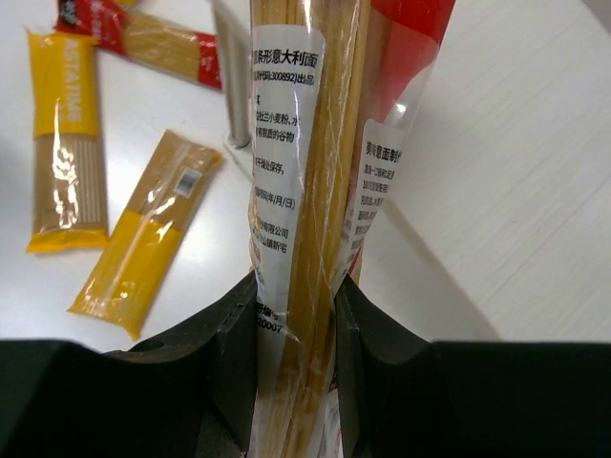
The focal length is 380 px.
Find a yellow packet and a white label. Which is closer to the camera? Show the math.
Yellow packet: pixel (117, 295), depth ≈ 48.3 cm
White label: pixel (383, 140), depth ≈ 11.0 cm
Compare the depths: 11.0 < 48.3
Answer: white label
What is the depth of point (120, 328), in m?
0.49
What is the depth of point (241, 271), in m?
0.53
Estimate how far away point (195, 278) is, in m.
0.52
